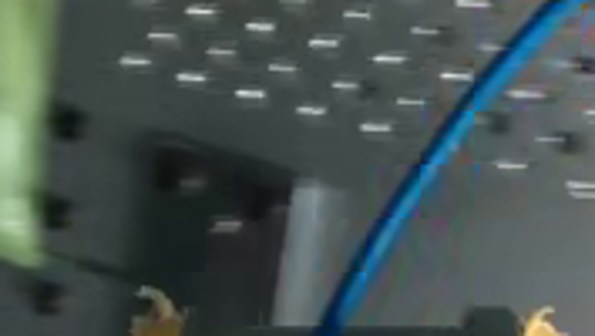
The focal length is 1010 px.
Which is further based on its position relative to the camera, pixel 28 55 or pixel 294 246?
pixel 28 55

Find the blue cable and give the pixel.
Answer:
(552, 5)

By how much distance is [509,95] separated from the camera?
276 millimetres

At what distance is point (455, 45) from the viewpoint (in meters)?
0.28

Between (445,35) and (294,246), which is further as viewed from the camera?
(294,246)

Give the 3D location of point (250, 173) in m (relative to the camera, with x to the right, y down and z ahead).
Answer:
(-0.014, 0.002, 0.305)

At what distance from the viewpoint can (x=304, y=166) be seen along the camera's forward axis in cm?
30.0

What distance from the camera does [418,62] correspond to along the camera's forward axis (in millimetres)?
284

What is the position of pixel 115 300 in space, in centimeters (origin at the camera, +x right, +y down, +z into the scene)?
(-5.9, 4.3, 33.1)

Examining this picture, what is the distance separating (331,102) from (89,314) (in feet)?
0.36

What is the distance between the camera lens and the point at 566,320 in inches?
10.97

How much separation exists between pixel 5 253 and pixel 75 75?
0.07 m

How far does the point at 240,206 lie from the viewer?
30.5 cm

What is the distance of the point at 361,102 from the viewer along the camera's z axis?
0.956 ft

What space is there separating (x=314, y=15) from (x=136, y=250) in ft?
0.31

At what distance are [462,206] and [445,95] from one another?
0.104 ft

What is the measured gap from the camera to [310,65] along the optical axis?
29.6cm
